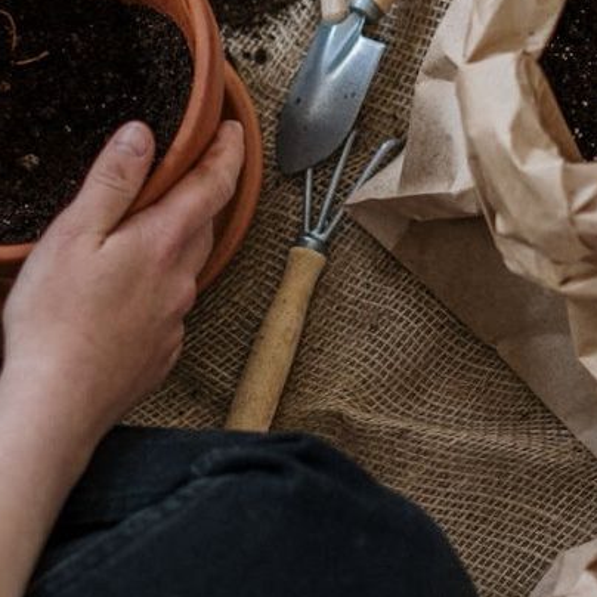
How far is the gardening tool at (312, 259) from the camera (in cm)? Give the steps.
Edges: (386, 140), (250, 431)
Physical size across the view ≈ 17.7 cm
Size in pixels = √((386 - 250)² + (431 - 140)²) = 321 px
Focal length ≈ 1940 px
Distance from the camera = focal length × physical size / size in pixels = 1940 × 17.7 / 321 = 107.0 cm
